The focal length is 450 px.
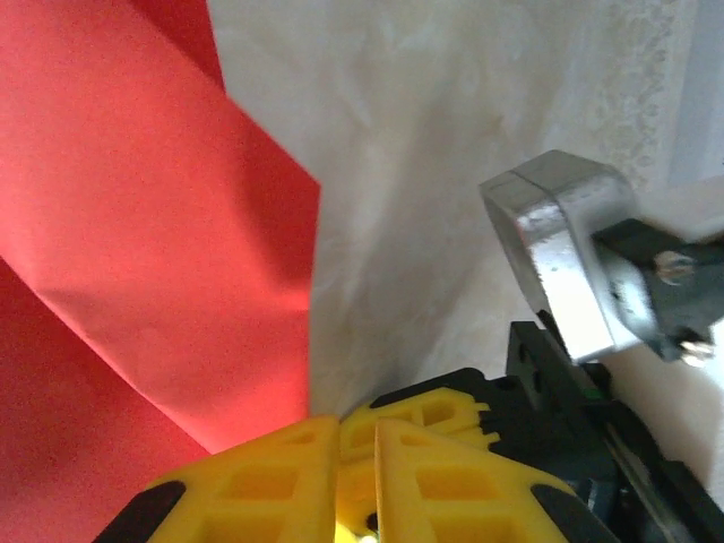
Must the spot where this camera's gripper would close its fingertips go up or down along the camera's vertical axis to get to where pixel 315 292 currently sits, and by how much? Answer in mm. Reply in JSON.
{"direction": "up", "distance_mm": 29}

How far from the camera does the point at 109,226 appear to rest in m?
0.08

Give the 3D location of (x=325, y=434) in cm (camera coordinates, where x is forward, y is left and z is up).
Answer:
(8.0, 0.5, -2.9)

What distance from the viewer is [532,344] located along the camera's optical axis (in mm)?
147

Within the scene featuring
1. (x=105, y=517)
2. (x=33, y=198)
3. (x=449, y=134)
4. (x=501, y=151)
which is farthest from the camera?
(x=501, y=151)

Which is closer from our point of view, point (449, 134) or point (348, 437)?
point (348, 437)

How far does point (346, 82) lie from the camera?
127 mm

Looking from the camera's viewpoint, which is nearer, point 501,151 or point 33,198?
point 33,198

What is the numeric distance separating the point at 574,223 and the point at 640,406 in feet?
0.20

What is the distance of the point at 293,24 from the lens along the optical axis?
11.1 centimetres

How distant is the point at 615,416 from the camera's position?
118 millimetres

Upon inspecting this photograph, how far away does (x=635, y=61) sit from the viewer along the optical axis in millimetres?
315

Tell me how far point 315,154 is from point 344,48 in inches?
1.23

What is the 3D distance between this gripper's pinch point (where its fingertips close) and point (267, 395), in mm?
32

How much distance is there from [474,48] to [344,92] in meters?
0.07

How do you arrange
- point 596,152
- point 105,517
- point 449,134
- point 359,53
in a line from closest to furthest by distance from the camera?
point 105,517, point 359,53, point 449,134, point 596,152

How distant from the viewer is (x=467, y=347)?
206 mm

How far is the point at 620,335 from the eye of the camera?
95 millimetres

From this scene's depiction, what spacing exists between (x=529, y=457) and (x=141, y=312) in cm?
9.4

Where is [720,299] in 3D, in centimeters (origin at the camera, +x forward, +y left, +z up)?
(8.0, -6.7, -0.4)

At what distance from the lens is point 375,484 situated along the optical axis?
0.392 feet

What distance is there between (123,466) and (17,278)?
0.05m

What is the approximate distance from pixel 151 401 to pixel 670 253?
0.346ft

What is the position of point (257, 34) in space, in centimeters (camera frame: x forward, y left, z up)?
(10.4, 2.3, 5.7)

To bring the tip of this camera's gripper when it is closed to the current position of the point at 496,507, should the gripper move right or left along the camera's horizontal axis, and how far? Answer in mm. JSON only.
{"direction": "right", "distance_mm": 18}

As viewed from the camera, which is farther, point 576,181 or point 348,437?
point 348,437

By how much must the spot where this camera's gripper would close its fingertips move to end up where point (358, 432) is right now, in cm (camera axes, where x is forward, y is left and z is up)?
(4.9, 0.0, -1.6)
